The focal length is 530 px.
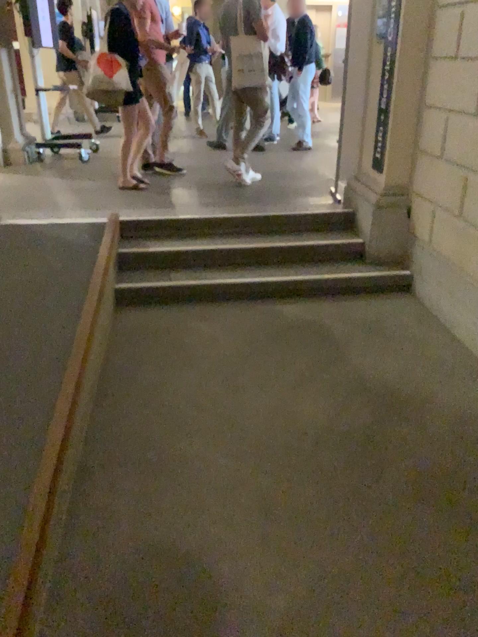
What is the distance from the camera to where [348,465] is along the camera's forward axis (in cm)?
217

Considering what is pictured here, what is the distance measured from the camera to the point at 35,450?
193 cm

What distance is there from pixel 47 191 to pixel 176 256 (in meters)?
1.63

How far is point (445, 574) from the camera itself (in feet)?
5.64

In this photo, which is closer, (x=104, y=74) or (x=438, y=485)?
(x=438, y=485)

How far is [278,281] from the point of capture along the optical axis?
362 centimetres

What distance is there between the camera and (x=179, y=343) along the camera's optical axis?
10.1ft

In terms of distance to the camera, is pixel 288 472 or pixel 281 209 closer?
pixel 288 472

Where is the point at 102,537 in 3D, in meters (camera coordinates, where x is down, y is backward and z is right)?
(0.78, -1.84, -0.47)

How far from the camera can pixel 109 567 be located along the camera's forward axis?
5.70 feet

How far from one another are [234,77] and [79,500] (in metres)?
3.81

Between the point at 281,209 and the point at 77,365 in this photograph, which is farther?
the point at 281,209

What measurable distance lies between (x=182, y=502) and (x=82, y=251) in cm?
206

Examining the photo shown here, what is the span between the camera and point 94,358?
2.69 metres

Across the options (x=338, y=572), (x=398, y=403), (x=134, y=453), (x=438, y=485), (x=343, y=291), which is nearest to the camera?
(x=338, y=572)

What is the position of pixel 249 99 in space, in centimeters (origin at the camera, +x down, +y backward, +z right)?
(-188, -475, 10)

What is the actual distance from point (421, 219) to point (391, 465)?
198 cm

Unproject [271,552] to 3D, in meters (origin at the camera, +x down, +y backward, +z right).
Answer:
(0.81, -1.79, 0.11)

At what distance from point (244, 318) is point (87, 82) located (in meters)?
2.49

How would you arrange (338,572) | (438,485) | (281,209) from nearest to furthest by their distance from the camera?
1. (338,572)
2. (438,485)
3. (281,209)

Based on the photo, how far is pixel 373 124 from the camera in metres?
4.02

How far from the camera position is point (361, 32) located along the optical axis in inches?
152

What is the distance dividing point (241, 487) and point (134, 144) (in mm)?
3469
